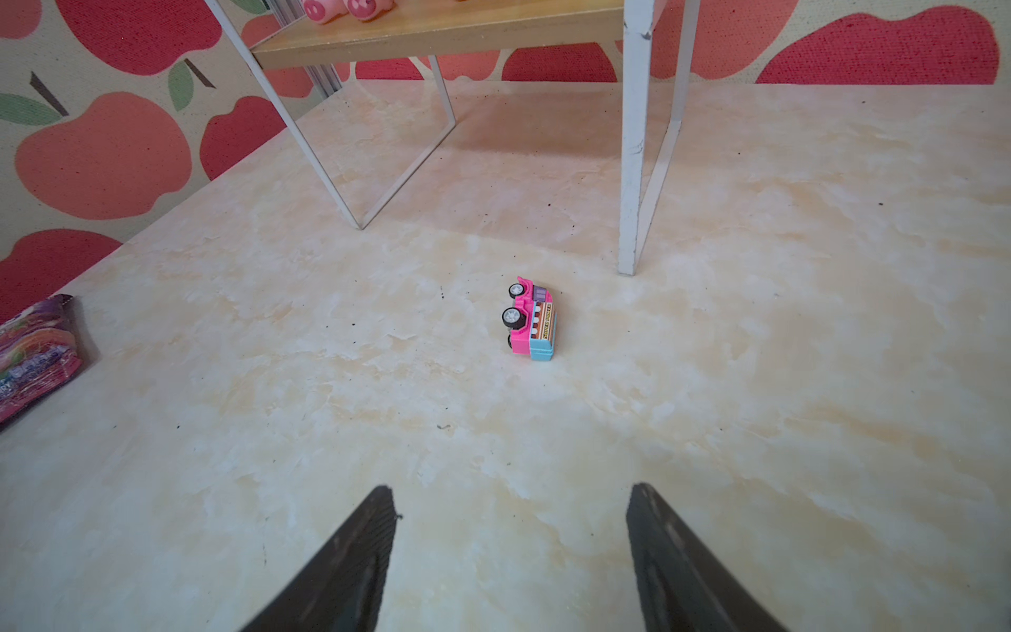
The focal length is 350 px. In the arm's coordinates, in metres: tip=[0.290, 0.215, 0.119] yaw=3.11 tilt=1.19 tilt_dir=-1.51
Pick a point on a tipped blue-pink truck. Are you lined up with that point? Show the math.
Tipped blue-pink truck: at (531, 319)
Going straight down, the gripper lands at: (556, 565)
Gap right in the picture ≈ -0.003 m
Gap up in the picture ≈ 0.123 m
Picture right, in the arm's axes = (cos(yaw), sin(yaw)) = (cos(3.11), sin(3.11)) = (-1.000, 0.032)
Picture up, in the arm's axes = (-sin(yaw), cos(yaw)) = (-0.032, -1.000)
Move = gap right × picture right + gap up × picture up = -0.003 × (-1.000, 0.032) + 0.123 × (-0.032, -1.000) = (-0.001, -0.123) m
New position = tip + move = (0.290, 0.215) + (-0.001, -0.123) = (0.289, 0.092) m
Length of the move = √((-0.001)² + (-0.123)²) = 0.123 m
Lined up (within 0.02 m)? 0.123 ≥ 0.02, so no
